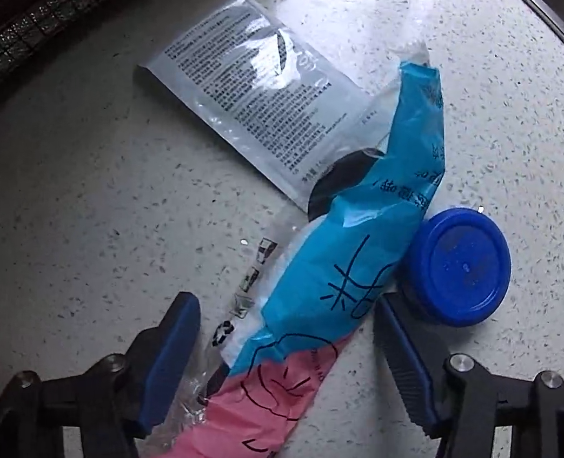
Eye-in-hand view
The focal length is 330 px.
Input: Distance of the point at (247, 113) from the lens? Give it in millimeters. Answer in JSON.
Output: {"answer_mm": 127}
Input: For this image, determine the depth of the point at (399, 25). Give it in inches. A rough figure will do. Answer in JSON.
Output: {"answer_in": 6}
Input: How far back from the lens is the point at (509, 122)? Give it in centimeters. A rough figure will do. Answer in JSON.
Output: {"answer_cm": 13}
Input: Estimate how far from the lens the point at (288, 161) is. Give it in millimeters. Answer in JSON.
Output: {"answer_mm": 127}
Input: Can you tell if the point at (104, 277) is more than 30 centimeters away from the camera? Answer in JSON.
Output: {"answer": false}
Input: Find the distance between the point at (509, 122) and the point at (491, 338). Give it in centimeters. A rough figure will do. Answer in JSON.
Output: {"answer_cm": 10}
